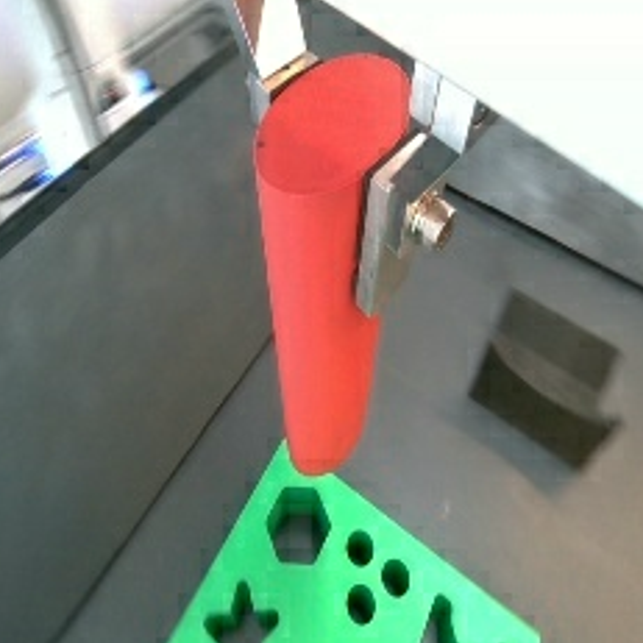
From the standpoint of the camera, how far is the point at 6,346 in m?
0.338

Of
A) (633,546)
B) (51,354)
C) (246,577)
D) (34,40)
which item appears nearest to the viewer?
(246,577)

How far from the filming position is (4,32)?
0.693m

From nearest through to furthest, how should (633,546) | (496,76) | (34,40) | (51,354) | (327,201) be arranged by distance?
1. (496,76)
2. (327,201)
3. (51,354)
4. (633,546)
5. (34,40)

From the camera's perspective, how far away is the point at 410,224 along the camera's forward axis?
11.8 centimetres

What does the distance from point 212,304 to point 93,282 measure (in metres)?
0.118

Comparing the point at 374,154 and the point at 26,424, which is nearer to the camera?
the point at 374,154

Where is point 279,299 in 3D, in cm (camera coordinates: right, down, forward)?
(-1.5, -0.6, 15.7)

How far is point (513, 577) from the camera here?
390 millimetres

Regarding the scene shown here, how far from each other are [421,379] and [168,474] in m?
0.277

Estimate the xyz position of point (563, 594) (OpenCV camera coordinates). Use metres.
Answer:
(0.212, 0.179, 0.384)

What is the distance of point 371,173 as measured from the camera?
0.125 metres

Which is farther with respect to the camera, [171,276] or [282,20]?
[171,276]

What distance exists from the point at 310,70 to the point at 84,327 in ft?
1.042

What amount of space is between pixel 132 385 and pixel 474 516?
33.6 centimetres

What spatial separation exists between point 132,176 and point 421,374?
1.109 feet

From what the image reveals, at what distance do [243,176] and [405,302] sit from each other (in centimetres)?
22.3

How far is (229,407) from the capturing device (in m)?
0.465

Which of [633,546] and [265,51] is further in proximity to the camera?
[633,546]

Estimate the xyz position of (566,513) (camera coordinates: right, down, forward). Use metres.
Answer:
(0.232, 0.137, 0.418)

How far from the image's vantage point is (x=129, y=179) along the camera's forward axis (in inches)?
16.11

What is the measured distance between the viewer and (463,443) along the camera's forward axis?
451 mm

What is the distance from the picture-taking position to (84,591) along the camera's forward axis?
14.52 inches
